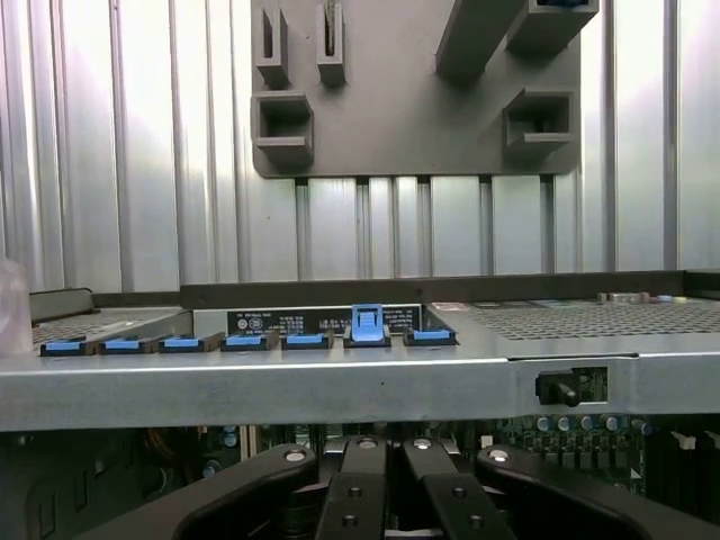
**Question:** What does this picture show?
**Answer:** A black gripper in front of an open metal chassis with a row of blue-topped clips and circuit boards, with corrugated metal behind it.

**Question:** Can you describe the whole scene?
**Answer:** A black gripper reaches in from the bottom towards a metal chassis that has circuit boards visible below its front rail. A row of black pieces with blue tops sits along the rail, and one of them stands taller than the rest. Behind it is a corrugated silver metal wall with a grey panel carrying several open holders.

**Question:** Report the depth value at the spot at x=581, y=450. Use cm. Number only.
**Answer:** 26.8

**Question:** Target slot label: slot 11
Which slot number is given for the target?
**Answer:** Slot 11

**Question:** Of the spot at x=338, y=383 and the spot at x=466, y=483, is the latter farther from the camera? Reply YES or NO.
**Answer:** NO.

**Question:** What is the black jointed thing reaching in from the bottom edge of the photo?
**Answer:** A robot gripper

